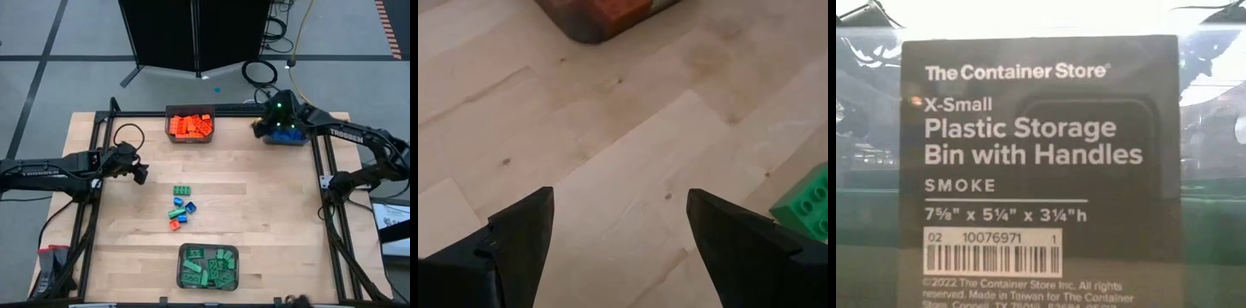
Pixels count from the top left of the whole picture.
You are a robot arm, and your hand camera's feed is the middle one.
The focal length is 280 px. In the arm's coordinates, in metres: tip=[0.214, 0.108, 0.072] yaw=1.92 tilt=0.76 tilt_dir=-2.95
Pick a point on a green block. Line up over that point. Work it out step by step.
Green block: at (820, 199)
Going straight down, the gripper lands at: (592, 234)
Offset right in the picture: about 0.158 m
Offset up in the picture: about 0.023 m
Picture right, in the arm's axes = (cos(yaw), sin(yaw)) = (cos(1.92), sin(1.92)) = (-0.342, 0.940)
Picture up, in the arm's axes = (-sin(yaw), cos(yaw)) = (-0.940, -0.342)
Move = offset right * picture right + offset up * picture up = 0.158 * (-0.342, 0.940) + 0.023 * (-0.940, -0.342) = (-0.076, 0.141) m
Goal = tip + move = (0.214, 0.108) + (-0.076, 0.141) = (0.138, 0.249) m
Length of the move = sqrt((-0.076)^2 + 0.141^2) = 0.160 m
Already lined up (within 0.02 m)? 0.160 >= 0.02, so no
